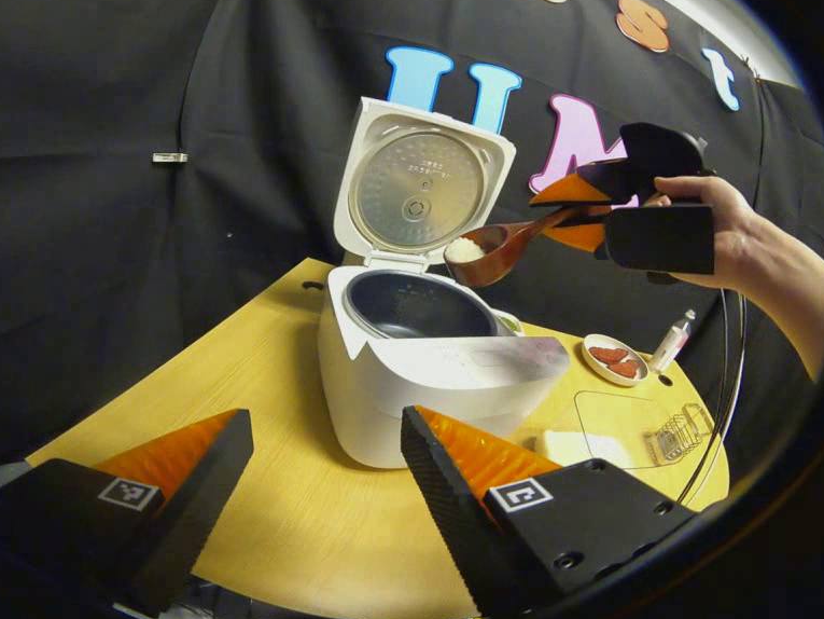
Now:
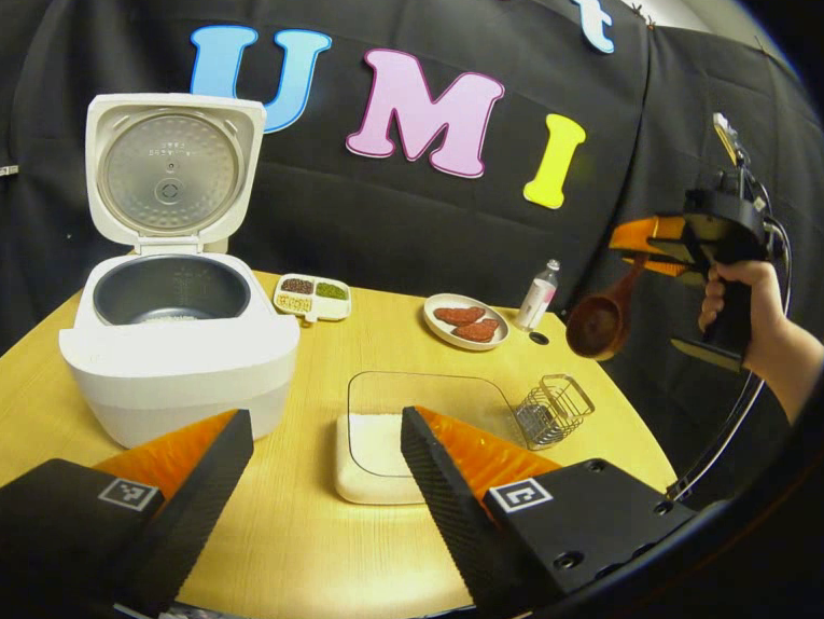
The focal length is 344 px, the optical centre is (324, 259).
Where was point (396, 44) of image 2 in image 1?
[575, 91]
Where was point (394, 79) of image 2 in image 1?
[575, 126]
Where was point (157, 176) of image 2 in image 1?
[410, 192]
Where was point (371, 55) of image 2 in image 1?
[555, 100]
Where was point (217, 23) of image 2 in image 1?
[411, 44]
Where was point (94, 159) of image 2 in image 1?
[353, 164]
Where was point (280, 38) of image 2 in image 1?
[474, 70]
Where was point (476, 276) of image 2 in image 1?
[616, 321]
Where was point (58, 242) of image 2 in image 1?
[219, 239]
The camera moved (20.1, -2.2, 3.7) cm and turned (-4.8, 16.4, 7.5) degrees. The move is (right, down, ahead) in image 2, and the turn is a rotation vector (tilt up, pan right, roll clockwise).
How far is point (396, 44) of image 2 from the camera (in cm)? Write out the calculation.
Same point in image 1: (575, 91)
Lens distortion: too large to triangulate
Estimated depth ≈ 64.9 cm
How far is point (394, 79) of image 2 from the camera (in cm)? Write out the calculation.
Same point in image 1: (575, 126)
Lens distortion: too large to triangulate
Estimated depth ≈ 68.7 cm
